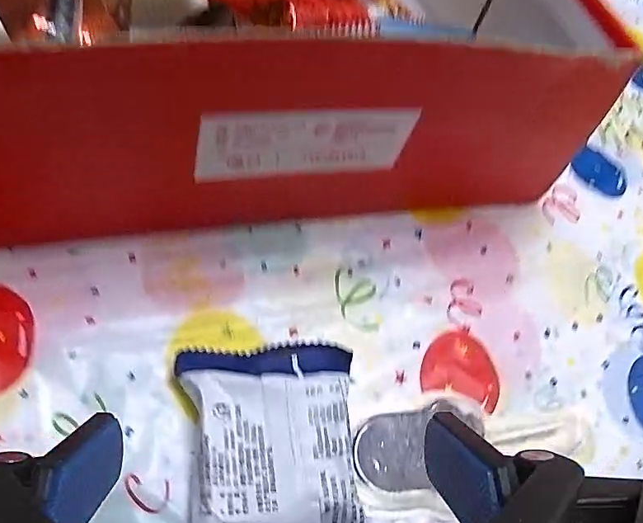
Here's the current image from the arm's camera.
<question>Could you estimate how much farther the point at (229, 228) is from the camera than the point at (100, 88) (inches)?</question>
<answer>3.6 inches</answer>
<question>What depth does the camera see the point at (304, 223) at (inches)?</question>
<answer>10.7 inches</answer>
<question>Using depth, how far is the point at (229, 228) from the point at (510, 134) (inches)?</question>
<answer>4.9 inches</answer>
